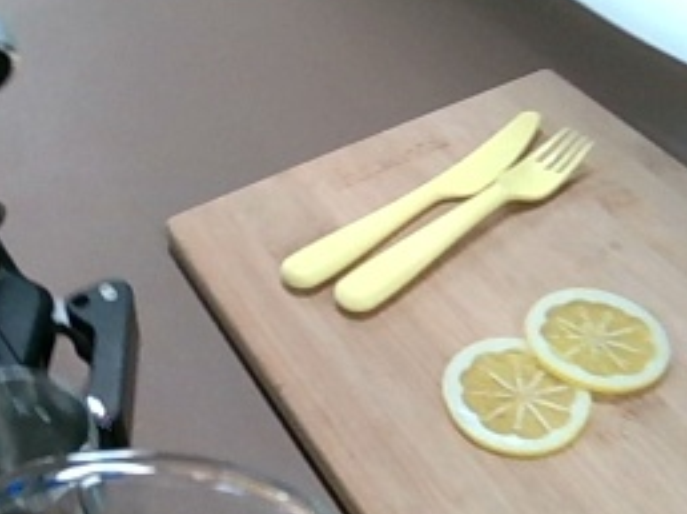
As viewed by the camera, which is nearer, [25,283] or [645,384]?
[25,283]

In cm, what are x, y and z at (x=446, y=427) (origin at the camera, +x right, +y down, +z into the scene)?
(4.0, 6.8, 41.9)

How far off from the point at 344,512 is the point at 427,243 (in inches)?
5.28

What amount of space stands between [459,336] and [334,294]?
0.06m

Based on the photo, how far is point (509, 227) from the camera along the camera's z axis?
0.50 meters

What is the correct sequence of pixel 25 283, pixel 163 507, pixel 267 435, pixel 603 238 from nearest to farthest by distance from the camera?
pixel 163 507
pixel 25 283
pixel 267 435
pixel 603 238

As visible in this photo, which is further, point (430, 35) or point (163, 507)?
point (430, 35)

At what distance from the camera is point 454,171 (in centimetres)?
52.4

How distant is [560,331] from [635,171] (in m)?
0.12

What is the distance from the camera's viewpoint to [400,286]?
0.47 meters

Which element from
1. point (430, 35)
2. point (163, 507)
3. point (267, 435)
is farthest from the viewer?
point (430, 35)

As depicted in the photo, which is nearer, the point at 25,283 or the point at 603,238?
the point at 25,283

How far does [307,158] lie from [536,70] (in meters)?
0.15

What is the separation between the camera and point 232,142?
1.925ft

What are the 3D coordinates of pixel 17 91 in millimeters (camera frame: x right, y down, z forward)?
(-207, -105, 637)

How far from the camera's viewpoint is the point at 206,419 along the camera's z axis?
448 mm

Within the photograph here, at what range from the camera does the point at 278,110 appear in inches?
23.84

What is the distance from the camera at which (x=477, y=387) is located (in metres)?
0.43

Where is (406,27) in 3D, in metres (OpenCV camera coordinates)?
(0.038, -0.145, 0.662)

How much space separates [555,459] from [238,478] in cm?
27.4

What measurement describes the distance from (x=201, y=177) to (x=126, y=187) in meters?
0.04

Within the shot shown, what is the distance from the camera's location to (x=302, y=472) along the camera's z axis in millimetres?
428

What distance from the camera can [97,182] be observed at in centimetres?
56.7
